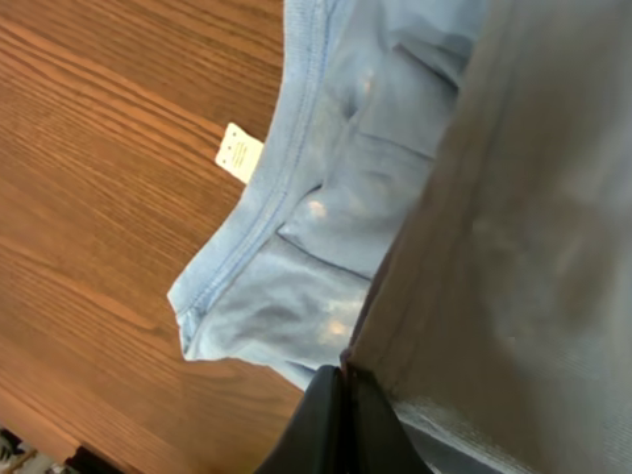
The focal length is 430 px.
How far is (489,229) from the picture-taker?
0.180 meters

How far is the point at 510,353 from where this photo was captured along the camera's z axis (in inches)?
7.09

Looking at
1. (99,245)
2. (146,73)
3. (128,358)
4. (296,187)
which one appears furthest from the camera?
(128,358)

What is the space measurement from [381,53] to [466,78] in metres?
0.037

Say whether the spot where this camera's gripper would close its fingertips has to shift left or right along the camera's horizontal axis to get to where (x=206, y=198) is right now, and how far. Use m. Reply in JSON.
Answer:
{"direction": "left", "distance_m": 0.070}

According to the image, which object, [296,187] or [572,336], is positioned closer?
[572,336]

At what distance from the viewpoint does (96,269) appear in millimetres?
319

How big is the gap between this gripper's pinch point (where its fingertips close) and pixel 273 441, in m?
0.254

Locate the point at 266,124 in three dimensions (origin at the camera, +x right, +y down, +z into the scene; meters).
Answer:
(-0.025, -0.057, 0.221)

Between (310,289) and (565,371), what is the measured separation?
0.417 ft

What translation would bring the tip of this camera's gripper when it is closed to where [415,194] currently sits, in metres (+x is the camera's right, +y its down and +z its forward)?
(0.038, -0.053, 0.095)

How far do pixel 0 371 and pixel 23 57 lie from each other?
1.050ft

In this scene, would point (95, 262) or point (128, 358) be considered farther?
point (128, 358)

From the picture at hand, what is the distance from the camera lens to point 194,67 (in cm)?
22.5

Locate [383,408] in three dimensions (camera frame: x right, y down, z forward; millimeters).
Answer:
(12, 29, 72)

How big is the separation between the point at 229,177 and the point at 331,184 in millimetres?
67

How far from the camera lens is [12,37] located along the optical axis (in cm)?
26.6

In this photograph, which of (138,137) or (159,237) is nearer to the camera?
(138,137)

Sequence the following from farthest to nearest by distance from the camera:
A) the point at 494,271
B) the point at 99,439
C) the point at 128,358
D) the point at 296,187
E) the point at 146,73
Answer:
the point at 99,439
the point at 128,358
the point at 146,73
the point at 296,187
the point at 494,271

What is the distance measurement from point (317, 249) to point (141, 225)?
131mm

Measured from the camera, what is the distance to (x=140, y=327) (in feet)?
1.068

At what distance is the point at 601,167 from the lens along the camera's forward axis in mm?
161

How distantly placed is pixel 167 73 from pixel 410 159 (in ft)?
0.456

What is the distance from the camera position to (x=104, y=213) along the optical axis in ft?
0.963

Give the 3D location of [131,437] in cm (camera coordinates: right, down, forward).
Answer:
(-16.4, 17.9, 39.2)

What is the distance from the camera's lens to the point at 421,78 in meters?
0.173

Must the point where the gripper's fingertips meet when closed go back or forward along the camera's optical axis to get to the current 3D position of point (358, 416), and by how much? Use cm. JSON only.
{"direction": "back", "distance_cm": 2.5}
